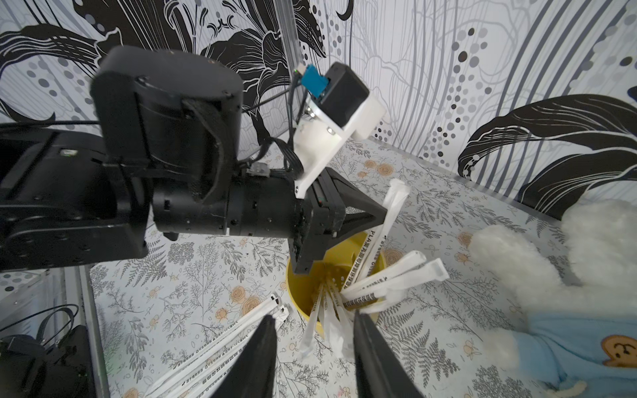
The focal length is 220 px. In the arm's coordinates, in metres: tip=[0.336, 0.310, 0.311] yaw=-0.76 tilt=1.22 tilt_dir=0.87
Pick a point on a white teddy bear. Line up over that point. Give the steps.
White teddy bear: at (576, 349)
Going straight down, the gripper lands at: (348, 393)
Error right in the image ~ 0.253 m
Error up in the image ~ 0.029 m
Image right, in the arm's axes = (cos(yaw), sin(yaw)) = (cos(-0.76), sin(-0.76)) = (0.725, -0.689)
Image up, in the arm's axes = (-sin(yaw), cos(yaw)) = (0.689, 0.725)
Move = error right * image right + error up * image up = 0.253 * (0.725, -0.689) + 0.029 * (0.689, 0.725) = (0.203, -0.153) m
Target = tip + move = (0.336, 0.310) + (0.203, -0.153) = (0.539, 0.157) m
Length of the move = sqrt(0.203**2 + (-0.153)**2) = 0.254 m
Lined up to begin with (within 0.02 m)? 0.254 >= 0.02, so no
